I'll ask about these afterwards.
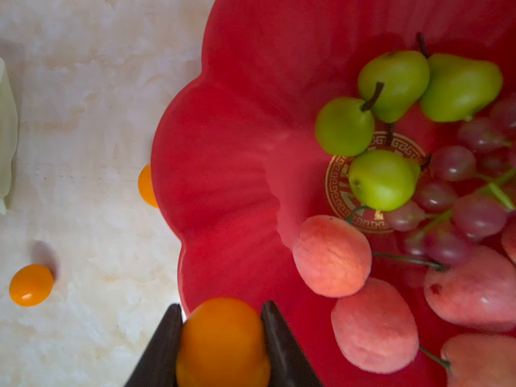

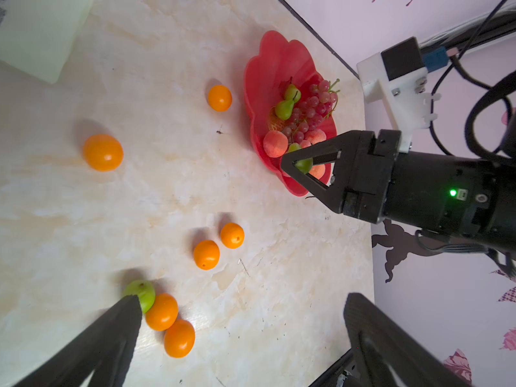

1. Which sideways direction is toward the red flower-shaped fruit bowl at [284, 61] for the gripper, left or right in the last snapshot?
Right
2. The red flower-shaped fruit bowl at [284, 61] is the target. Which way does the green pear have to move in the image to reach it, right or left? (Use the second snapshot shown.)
Right
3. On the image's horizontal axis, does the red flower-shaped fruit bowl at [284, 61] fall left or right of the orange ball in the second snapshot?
Right
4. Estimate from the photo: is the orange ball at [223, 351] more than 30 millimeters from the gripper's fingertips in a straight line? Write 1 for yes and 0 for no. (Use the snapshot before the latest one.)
0
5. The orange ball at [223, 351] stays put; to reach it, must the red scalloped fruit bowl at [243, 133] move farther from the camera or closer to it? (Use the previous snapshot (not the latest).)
Closer
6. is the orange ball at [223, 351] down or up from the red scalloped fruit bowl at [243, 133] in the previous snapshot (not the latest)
Down
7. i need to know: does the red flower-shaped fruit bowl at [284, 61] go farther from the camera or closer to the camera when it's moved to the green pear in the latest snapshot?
Closer
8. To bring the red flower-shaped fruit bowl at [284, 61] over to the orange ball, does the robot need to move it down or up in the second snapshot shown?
Down
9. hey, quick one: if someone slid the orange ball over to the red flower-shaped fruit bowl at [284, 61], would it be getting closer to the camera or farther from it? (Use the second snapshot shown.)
Farther
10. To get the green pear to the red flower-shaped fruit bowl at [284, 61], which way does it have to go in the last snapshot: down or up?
Up
